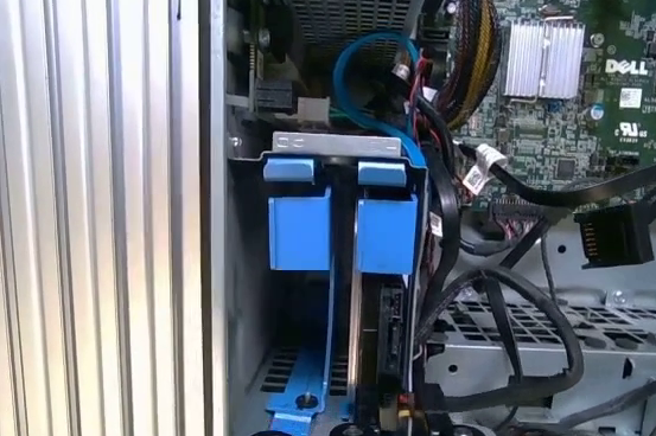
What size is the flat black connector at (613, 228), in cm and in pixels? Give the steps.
True size ≈ 1.4 cm
Edges: (610, 207), (619, 266)
Apparent size = √((619 − 610)² + (266 − 207)²) = 60 px
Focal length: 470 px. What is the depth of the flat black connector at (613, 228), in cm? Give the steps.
Distance from the camera = focal length × true size ÷ apparent size = 470 × 1.4 ÷ 60 = 11.0 cm
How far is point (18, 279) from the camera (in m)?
0.32
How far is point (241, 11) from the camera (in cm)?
15.9
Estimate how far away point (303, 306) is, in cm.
31.6
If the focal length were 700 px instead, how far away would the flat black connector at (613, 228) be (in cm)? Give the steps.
Distance from the camera = focal length × true size ÷ apparent size = 700 × 1.4 ÷ 60 = 16.3 cm
